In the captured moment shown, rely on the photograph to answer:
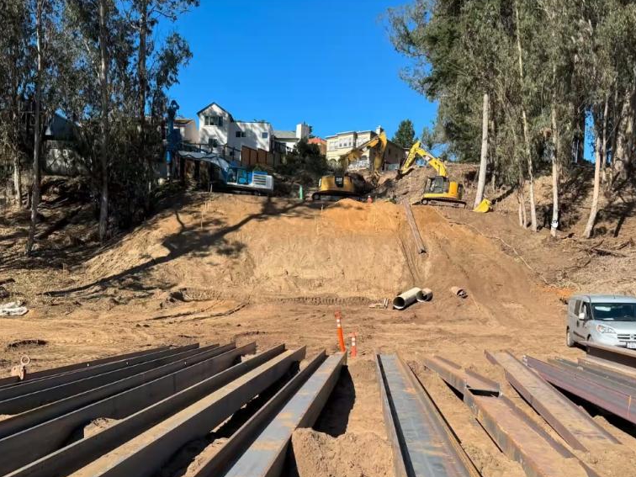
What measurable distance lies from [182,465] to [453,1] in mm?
38197

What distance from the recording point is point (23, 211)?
32634 mm

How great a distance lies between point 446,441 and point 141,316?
1618 cm

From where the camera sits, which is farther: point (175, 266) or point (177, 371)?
point (175, 266)

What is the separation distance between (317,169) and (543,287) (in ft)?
106

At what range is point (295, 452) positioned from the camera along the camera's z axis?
14.8ft

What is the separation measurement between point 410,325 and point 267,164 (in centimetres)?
4228

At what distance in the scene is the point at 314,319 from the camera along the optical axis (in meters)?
20.0

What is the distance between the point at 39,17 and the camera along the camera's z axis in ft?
90.7

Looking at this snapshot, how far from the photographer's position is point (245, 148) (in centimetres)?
5611

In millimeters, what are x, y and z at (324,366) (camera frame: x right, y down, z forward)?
(111, 2388, 9867)

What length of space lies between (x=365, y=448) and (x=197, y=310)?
17003mm

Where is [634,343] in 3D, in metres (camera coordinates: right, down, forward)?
(7.71, 2.57, 13.24)

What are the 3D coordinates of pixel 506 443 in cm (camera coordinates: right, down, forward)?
(207, 226, 590)

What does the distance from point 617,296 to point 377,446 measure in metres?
12.4

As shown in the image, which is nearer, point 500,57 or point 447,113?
point 500,57

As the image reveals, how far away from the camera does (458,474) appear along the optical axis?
4284 millimetres

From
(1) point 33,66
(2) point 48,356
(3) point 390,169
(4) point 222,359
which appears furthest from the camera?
(3) point 390,169

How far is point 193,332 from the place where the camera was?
55.5 feet

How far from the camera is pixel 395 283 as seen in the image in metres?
25.6

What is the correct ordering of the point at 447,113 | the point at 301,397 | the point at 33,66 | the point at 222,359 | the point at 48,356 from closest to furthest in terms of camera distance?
the point at 301,397
the point at 222,359
the point at 48,356
the point at 33,66
the point at 447,113

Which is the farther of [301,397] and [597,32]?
[597,32]

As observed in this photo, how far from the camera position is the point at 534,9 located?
30.3 m
